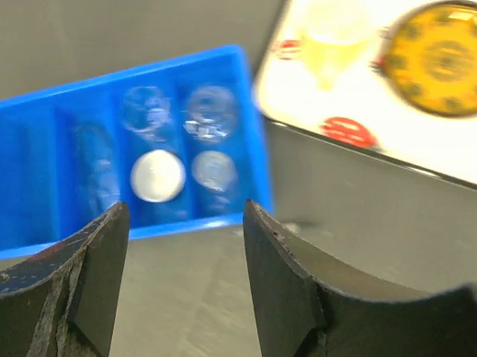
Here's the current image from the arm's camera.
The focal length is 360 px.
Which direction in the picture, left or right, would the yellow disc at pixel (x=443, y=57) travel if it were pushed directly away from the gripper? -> Right
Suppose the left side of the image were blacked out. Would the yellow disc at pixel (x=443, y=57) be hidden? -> No
